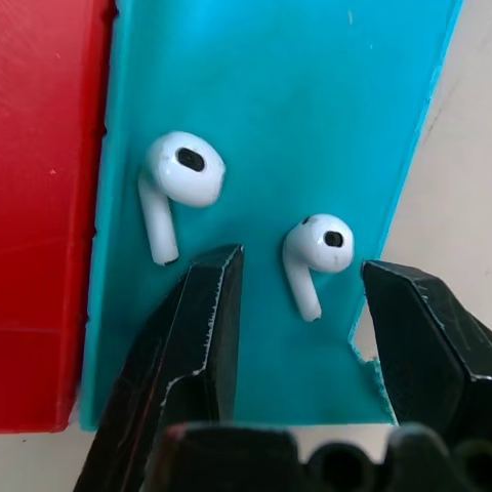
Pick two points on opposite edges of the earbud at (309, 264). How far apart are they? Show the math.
Physical span: about 2.3 cm
Edge pixels: (293, 293), (336, 218)
Apparent span = sqrt((336 - 293)^2 + (293 - 218)^2) = 86 px
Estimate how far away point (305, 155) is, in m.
0.101
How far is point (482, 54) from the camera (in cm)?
10.4
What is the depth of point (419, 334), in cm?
7.3
